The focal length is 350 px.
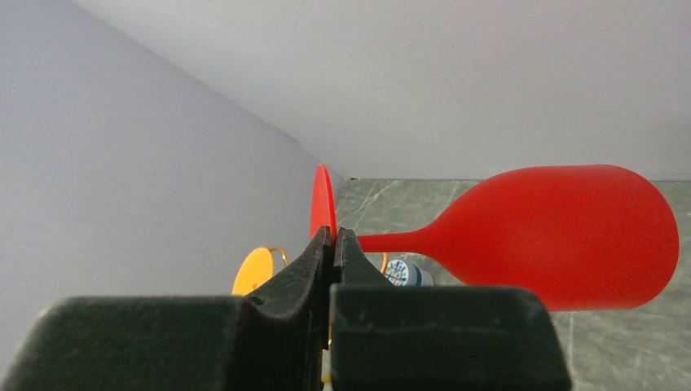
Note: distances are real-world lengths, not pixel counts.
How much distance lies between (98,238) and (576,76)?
75.3 centimetres

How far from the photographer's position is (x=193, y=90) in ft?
2.346

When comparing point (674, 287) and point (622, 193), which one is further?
point (674, 287)

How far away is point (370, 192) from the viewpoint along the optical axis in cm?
83.6

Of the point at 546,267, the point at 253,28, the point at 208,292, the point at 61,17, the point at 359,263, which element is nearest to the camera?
the point at 359,263

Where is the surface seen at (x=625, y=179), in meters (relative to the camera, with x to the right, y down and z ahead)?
(0.138, -0.007, 0.177)

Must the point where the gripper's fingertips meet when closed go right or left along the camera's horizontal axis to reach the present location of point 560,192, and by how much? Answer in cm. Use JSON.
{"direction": "right", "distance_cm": 10.5}

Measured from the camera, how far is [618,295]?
0.169 m

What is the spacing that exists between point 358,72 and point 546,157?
0.956ft

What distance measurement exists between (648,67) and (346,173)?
67.2 cm

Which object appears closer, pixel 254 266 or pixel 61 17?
pixel 254 266

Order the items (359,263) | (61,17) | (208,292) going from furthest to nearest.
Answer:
(208,292) → (61,17) → (359,263)

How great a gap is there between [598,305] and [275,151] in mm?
740

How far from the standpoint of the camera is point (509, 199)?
16.9cm

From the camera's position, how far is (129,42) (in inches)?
25.27

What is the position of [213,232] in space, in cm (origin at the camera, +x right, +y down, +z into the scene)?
(-29.2, 8.2, 74.7)

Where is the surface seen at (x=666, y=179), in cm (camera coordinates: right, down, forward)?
(38.8, -1.7, 43.0)

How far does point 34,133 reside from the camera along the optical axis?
56.5cm

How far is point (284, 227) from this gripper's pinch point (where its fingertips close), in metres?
0.723

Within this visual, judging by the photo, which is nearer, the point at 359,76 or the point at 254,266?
the point at 254,266

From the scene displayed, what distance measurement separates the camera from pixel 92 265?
617 millimetres

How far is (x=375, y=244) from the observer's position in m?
0.164

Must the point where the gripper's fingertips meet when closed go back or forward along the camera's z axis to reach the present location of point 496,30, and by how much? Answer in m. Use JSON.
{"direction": "forward", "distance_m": 0.189}

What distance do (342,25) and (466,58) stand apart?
14.9 cm

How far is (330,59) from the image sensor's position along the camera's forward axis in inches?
19.34

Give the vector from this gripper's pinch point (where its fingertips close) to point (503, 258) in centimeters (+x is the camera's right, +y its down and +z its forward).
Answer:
(7.6, 1.1, 1.3)

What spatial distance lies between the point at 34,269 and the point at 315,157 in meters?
0.581
